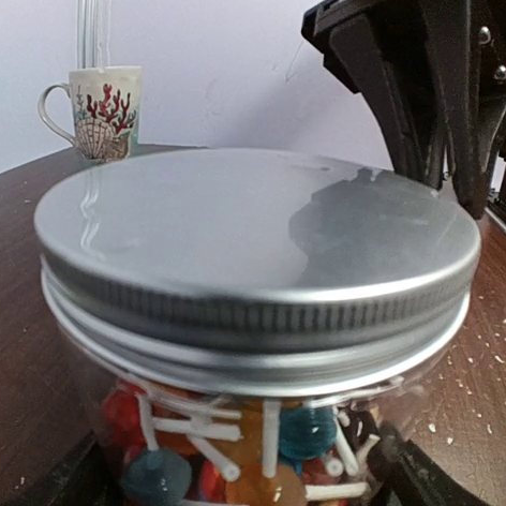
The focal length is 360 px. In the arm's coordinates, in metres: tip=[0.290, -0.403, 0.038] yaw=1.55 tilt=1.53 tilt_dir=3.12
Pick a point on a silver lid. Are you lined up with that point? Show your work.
Silver lid: pixel (254, 233)
Spot straight below the gripper: (245, 446)
Offset right in the image: about -0.001 m
Offset up in the image: about -0.009 m (measured parallel to the ground, though from here the point appears above the landing spot)
Image right, in the arm's axes = (cos(yaw), sin(yaw)) = (cos(1.55), sin(1.55)) = (0.021, 1.000)
Image up, in the arm's axes = (-sin(yaw), cos(yaw)) = (-1.000, 0.021)
Move = offset right * image right + offset up * image up = -0.001 * (0.021, 1.000) + (-0.009) * (-1.000, 0.021) = (0.009, -0.001) m
Goal = tip + move = (0.290, -0.403) + (0.009, -0.001) = (0.299, -0.404) m
Distance to move = sqrt(0.009^2 + (-0.001)^2) = 0.009 m
Lined up (within 0.02 m)? 0.009 < 0.02, so yes
